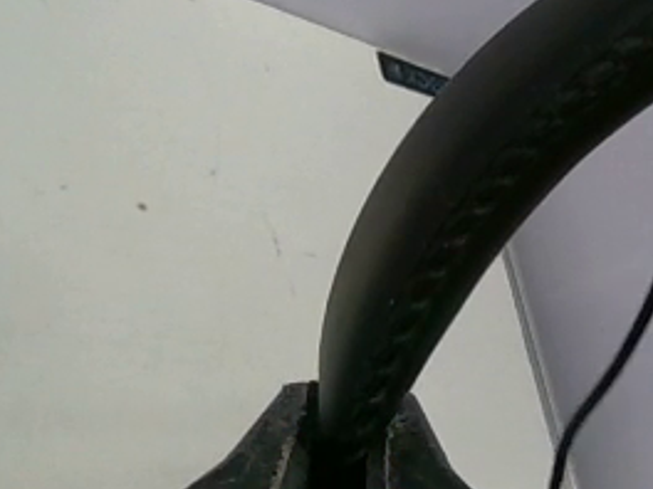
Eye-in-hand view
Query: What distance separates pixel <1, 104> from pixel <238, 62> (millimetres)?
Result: 218
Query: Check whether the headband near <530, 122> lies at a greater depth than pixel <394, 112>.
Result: no
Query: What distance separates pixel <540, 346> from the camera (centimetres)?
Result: 93.7
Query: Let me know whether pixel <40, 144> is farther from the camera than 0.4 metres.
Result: yes
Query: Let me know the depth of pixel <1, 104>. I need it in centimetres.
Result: 62.4
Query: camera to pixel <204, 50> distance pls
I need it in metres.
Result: 0.765
